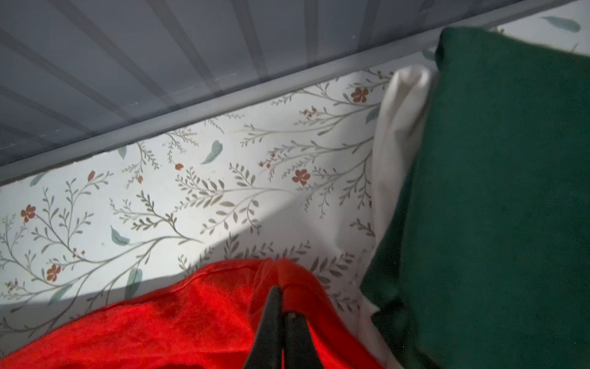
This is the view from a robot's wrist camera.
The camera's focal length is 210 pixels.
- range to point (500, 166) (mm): 95
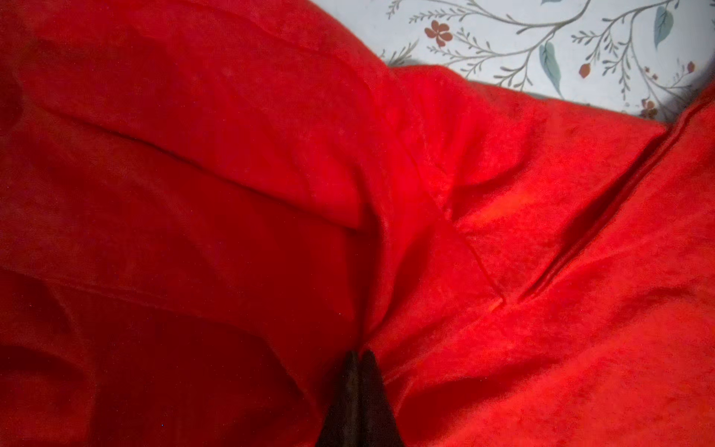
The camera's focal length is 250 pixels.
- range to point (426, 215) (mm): 107
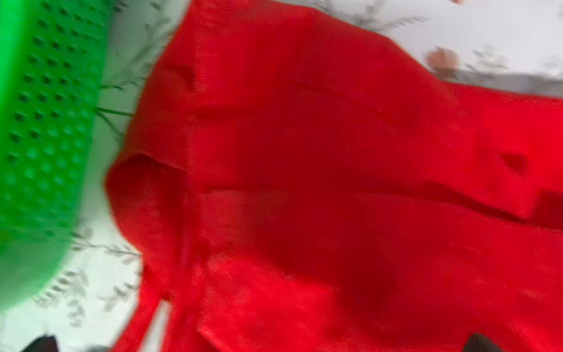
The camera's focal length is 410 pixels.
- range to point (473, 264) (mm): 164
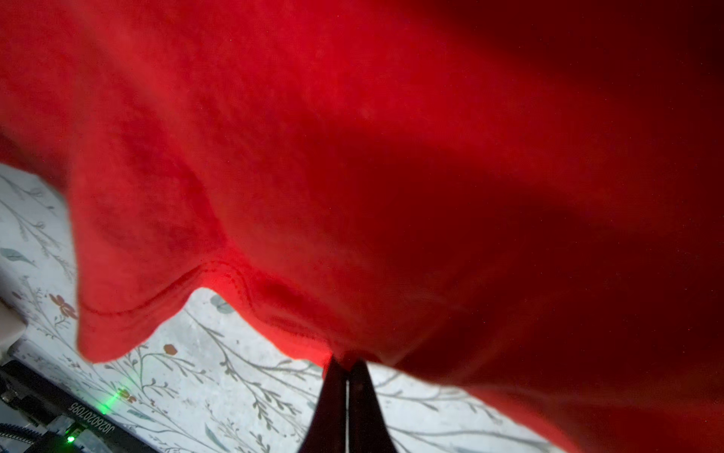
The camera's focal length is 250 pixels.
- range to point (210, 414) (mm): 159
